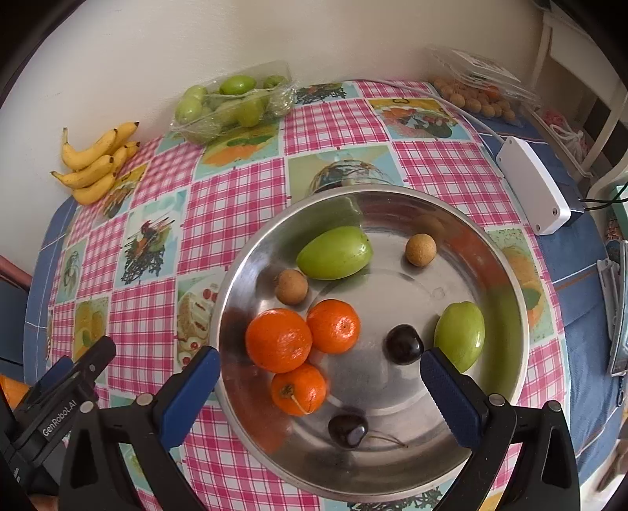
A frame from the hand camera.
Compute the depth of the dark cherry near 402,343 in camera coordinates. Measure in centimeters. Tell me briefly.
The dark cherry near 402,343 sits 14.9 centimeters from the camera.

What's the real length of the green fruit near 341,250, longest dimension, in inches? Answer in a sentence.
At its longest, the green fruit near 341,250 measures roughly 2.1 inches.

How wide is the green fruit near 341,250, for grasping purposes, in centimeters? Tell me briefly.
The green fruit near 341,250 measures 3.5 centimeters across.

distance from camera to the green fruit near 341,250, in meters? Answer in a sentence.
Along the camera's viewing axis, the green fruit near 341,250 is 0.167 meters out.

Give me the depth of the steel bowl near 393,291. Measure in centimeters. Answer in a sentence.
The distance between the lens and the steel bowl near 393,291 is 18.4 centimeters.

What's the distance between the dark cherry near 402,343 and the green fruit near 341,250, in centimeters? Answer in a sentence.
A string stretched from the dark cherry near 402,343 to the green fruit near 341,250 would measure 7.6 centimeters.

